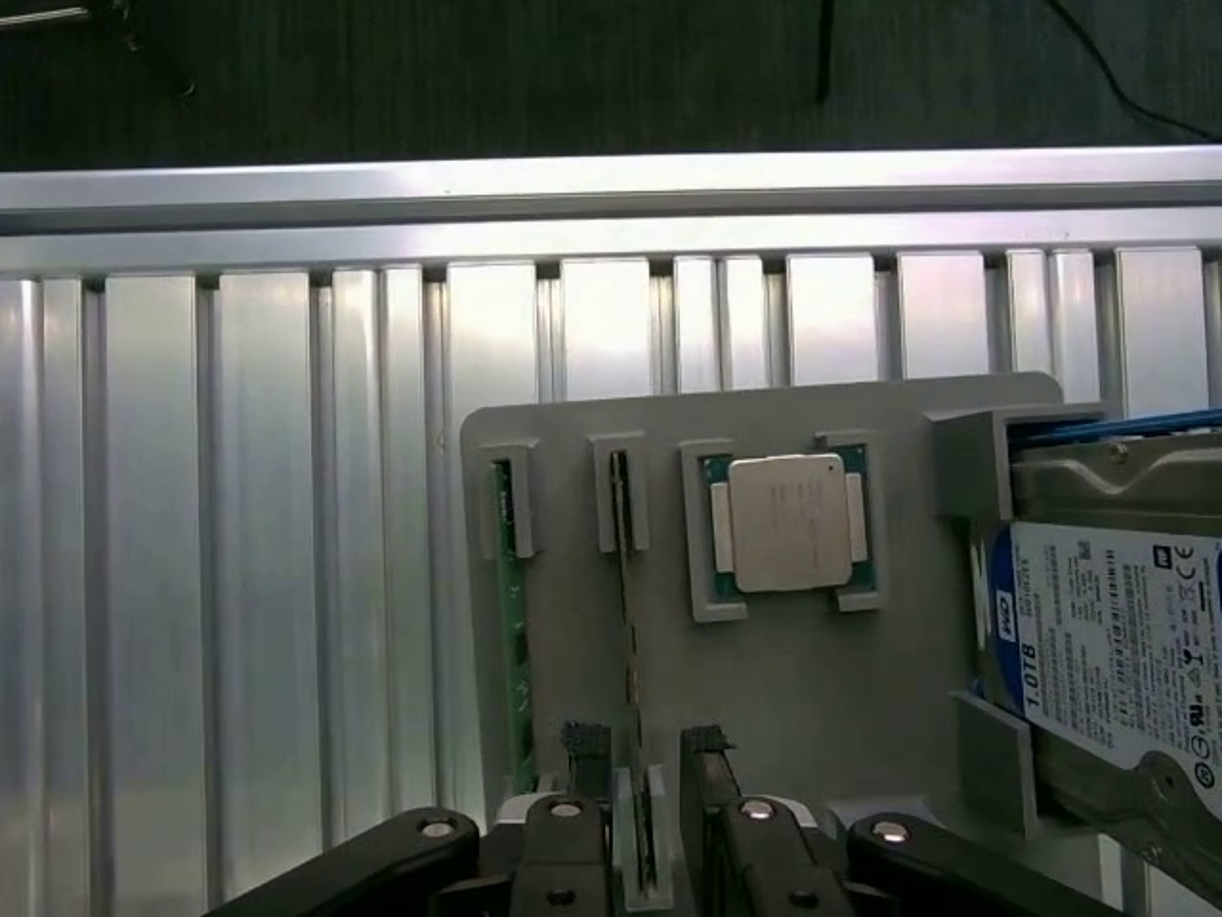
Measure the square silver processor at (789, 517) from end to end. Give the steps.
Actual size: about 4.3 cm
Edges: (785, 455), (794, 589)
Size in pixels = sqrt((794 - 785)^2 + (589 - 455)^2) = 134 px
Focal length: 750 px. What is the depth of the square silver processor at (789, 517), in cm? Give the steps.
Depth = focal length * actual size / size in pixels = 750 * 4.3 / 134 = 24.1 cm
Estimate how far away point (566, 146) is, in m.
1.115
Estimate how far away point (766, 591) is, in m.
0.241
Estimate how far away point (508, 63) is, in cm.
111.9
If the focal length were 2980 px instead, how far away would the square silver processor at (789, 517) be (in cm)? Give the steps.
Depth = focal length * actual size / size in pixels = 2980 * 4.3 / 134 = 95.6 cm
